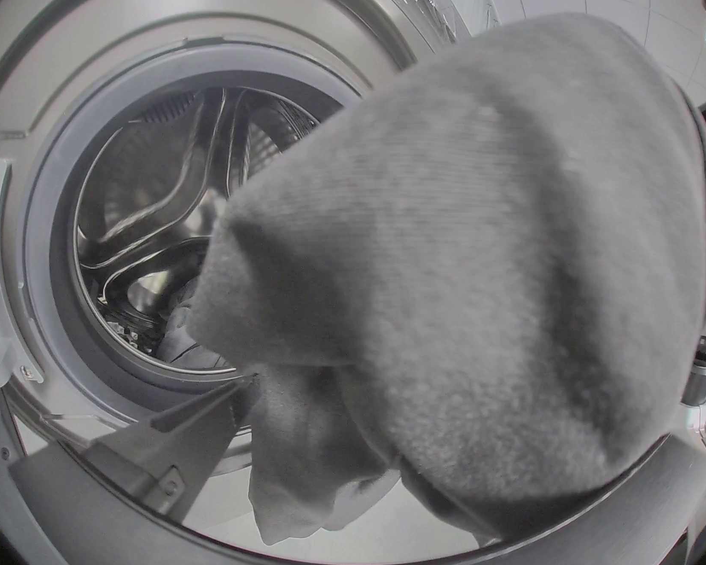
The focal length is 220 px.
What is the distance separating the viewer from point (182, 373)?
0.20 metres

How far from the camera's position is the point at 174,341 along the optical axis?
0.892ft

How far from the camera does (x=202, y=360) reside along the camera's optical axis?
279 mm

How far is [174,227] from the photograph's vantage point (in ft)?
0.96

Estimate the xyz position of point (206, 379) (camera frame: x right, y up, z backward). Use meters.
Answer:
(-0.165, -0.112, -0.214)

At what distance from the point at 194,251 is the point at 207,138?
0.19 m

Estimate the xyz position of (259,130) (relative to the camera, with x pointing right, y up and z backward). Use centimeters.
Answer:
(-17.9, 28.2, -34.0)

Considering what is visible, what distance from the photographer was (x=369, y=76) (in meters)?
0.13

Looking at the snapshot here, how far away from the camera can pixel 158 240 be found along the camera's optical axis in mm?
287

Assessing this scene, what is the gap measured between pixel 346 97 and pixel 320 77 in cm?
2.5

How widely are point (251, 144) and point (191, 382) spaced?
0.39 meters

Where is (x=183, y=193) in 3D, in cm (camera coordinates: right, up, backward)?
(-27.0, 13.7, -28.2)

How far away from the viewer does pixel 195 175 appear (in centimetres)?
28.4

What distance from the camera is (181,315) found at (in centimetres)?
29.6

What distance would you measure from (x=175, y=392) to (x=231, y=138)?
0.38 m

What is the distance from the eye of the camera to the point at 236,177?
333 mm
